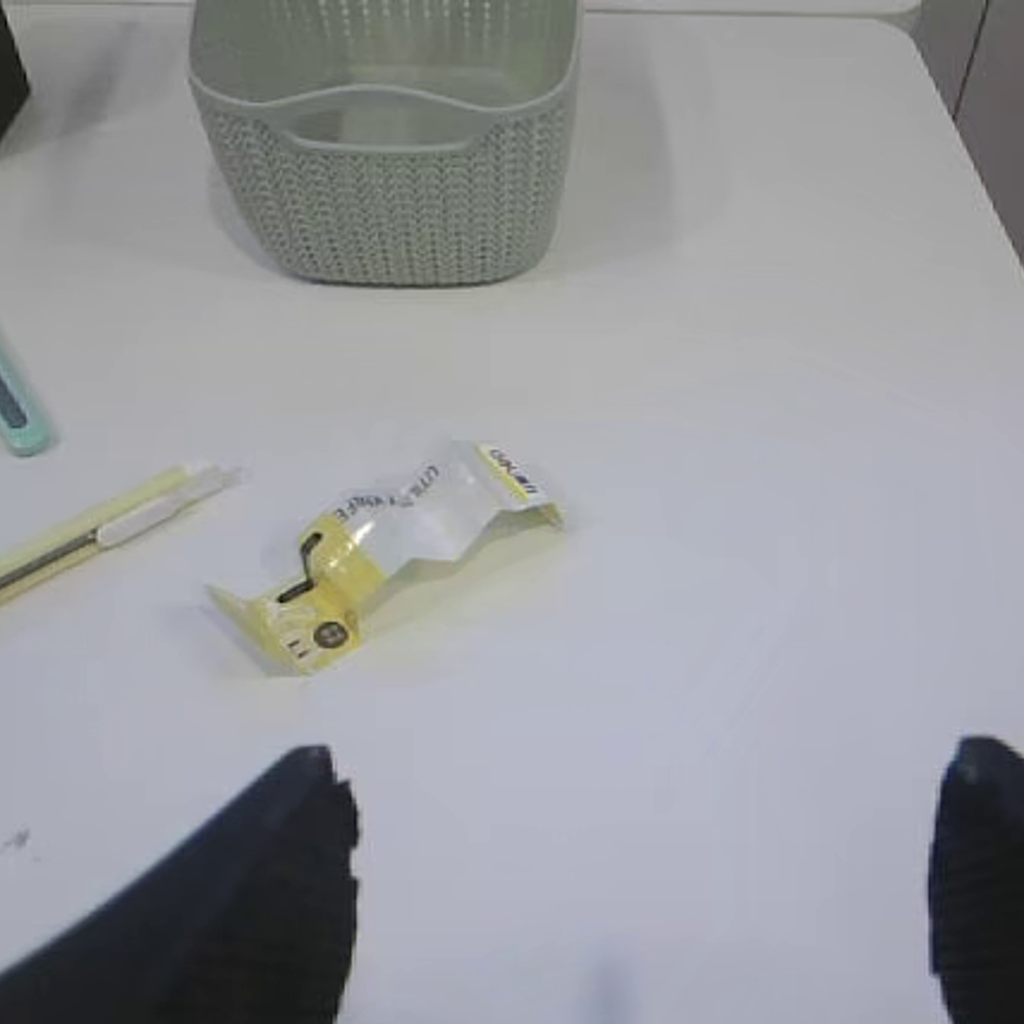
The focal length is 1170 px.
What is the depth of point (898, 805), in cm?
37.2
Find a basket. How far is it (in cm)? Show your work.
Pixel: (417, 180)
Opposite edges: (211, 142), (568, 142)
Span in the image = 568 - 211 = 357 px
True span: about 13.6 cm
Depth = focal length * true span / span in the image = 1170 * 13.6 / 357 = 44.6 cm
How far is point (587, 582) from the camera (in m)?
0.419
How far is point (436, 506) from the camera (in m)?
0.406
